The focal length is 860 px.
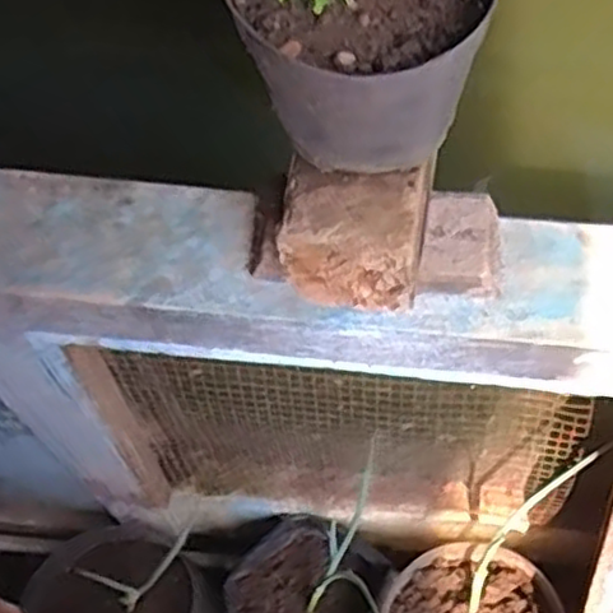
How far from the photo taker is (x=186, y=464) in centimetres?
119.5

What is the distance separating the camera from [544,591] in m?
1.12

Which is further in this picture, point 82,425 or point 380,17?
point 82,425

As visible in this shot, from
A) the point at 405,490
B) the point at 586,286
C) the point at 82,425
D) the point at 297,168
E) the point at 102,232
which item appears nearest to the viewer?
the point at 297,168

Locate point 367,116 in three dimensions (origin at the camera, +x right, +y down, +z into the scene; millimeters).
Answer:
(38, -111, 524)

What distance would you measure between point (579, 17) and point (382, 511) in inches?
31.53

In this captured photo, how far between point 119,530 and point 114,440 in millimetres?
269

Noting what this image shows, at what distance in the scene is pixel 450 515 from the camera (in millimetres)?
1179

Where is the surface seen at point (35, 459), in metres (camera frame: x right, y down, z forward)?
(-0.354, 0.205, 1.168)

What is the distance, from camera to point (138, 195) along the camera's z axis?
776mm

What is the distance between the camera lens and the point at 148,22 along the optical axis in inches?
52.67

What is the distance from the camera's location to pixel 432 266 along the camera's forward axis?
0.67 meters

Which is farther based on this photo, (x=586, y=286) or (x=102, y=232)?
(x=102, y=232)

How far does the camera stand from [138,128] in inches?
53.82

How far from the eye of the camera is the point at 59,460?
1151 millimetres

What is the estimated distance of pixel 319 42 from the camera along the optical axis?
53.2cm

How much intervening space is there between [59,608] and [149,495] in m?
0.23

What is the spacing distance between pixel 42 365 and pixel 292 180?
0.39 m

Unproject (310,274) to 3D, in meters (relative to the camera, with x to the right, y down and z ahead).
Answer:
(0.004, -0.021, 0.612)

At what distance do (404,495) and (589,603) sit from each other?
0.36m

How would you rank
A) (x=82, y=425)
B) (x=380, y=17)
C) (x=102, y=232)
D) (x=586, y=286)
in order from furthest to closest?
1. (x=82, y=425)
2. (x=102, y=232)
3. (x=586, y=286)
4. (x=380, y=17)

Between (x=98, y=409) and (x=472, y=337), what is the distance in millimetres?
472
